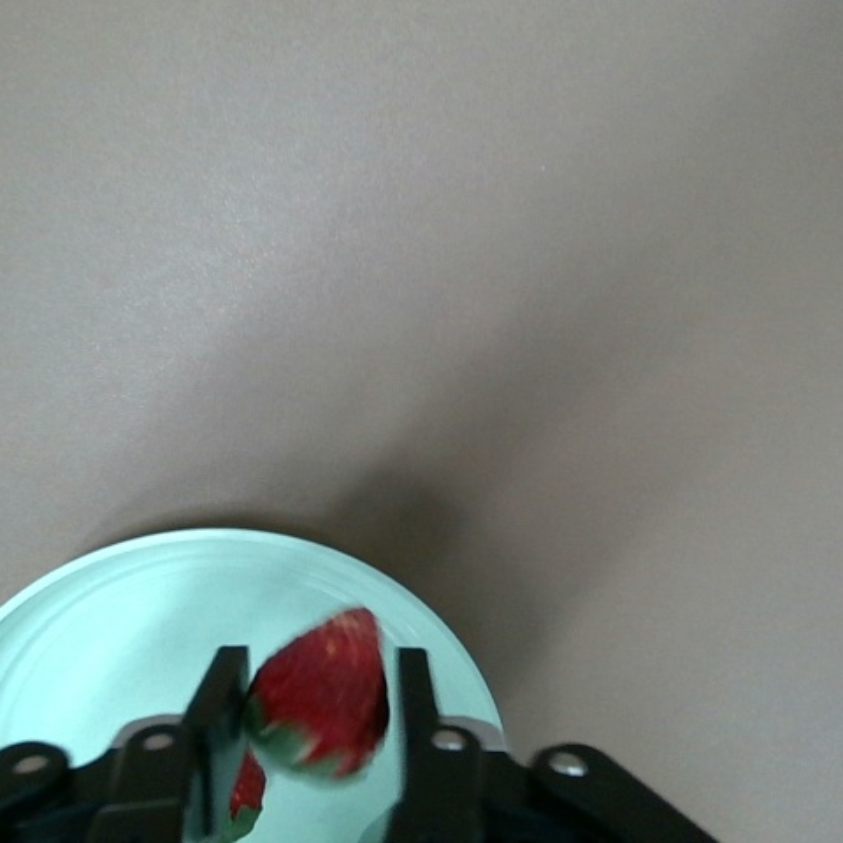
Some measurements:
I need the width of the strawberry. Use m. Return JSON. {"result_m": 0.029}
Which is at a greater distance from the camera, the mint-green plate or the strawberry? Return JSON. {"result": "mint-green plate"}
